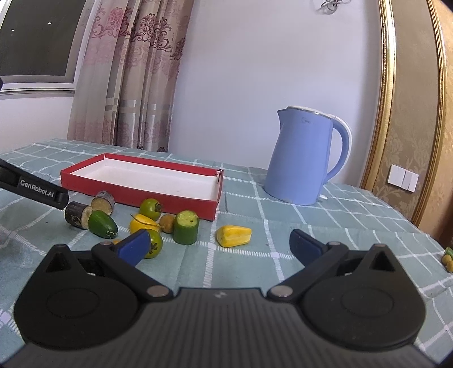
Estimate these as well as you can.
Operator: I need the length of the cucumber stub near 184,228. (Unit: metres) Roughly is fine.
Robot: 0.05 m end to end.
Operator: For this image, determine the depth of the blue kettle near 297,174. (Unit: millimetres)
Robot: 474 mm.
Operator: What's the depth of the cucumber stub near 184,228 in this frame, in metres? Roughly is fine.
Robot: About 0.26 m.
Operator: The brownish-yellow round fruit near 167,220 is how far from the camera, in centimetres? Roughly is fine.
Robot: It's about 29 cm away.
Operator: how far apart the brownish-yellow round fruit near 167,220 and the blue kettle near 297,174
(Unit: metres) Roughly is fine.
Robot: 0.33 m
